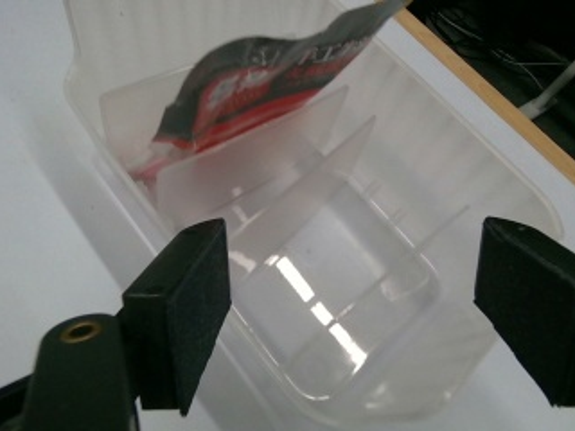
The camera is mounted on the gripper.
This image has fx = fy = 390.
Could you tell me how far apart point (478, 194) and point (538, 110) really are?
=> In the real scene, point (478, 194) and point (538, 110) are separated by 65 inches, point to point.
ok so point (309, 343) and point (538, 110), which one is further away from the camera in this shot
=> Looking at point (309, 343) and point (538, 110), the one further back is point (538, 110).
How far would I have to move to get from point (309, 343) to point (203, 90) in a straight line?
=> The direct distance between point (309, 343) and point (203, 90) works out to 6 inches.
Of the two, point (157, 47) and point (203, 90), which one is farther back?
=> For point (157, 47) versus point (203, 90), the deeper object is point (157, 47).
